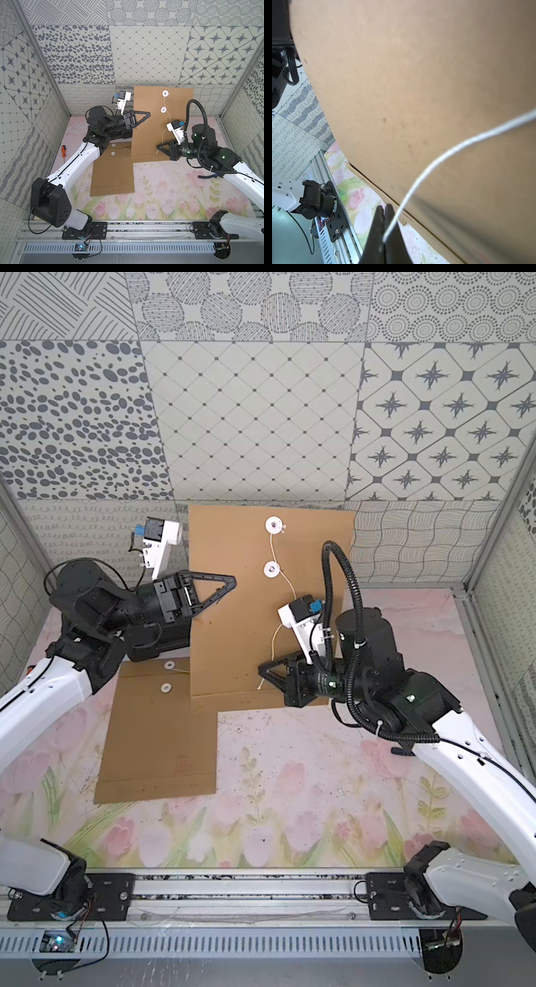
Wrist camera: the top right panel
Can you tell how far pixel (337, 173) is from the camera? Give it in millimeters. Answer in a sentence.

The depth of pixel (337, 173) is 575 mm.

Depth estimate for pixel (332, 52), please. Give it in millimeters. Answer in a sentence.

Measured from the camera, pixel (332, 52) is 67 mm away.

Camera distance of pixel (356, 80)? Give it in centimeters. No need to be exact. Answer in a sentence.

In this image, the depth of pixel (356, 80) is roughly 7 cm.

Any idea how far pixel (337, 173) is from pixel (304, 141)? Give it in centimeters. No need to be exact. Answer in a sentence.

Pixel (337, 173) and pixel (304, 141) are 23 cm apart.

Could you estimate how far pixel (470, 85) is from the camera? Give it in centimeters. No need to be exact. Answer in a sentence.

Relative to the camera, pixel (470, 85) sits at a depth of 4 cm.

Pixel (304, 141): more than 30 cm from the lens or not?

yes

